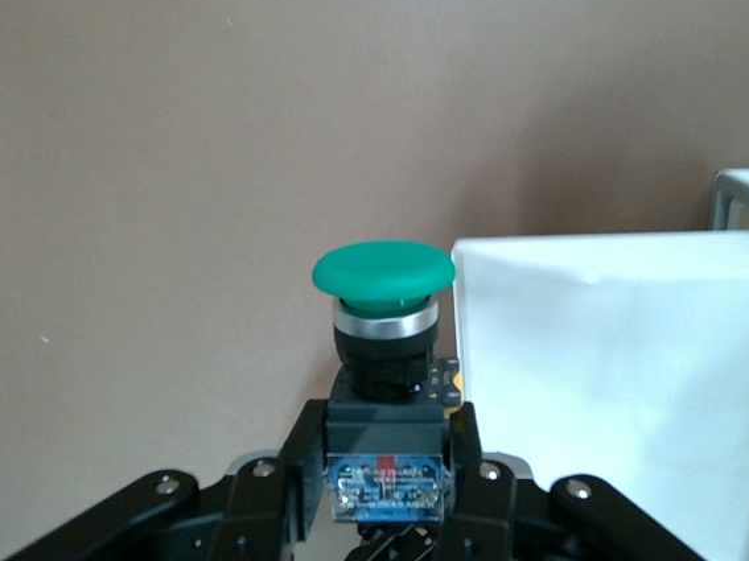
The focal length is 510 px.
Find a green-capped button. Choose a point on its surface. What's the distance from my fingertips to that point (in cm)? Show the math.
Where the fingertips would meet: at (392, 432), depth ≈ 16.4 cm
Green-capped button: at (385, 273), depth ≈ 13.0 cm
Ahead = object depth − fingertip depth = 13.0 − 16.4 = -3.4 cm
Right of the fingertips ≈ 0.0 cm
Down from the fingertips ≈ -5.3 cm
Distance = √(ahead² + right² + down²) = √((-3.4)² + 0.0² + (-5.3)²) = 6.3 cm
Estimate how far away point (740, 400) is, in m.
0.25
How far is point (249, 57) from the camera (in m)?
0.33
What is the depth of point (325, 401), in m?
0.15
